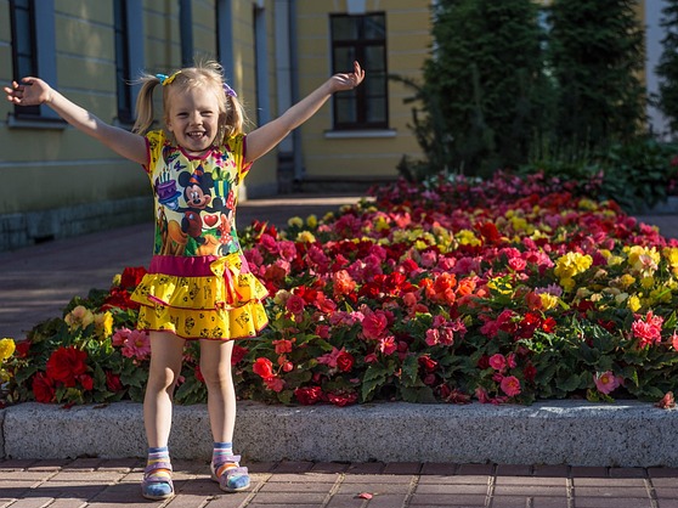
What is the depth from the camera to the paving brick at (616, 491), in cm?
416.4
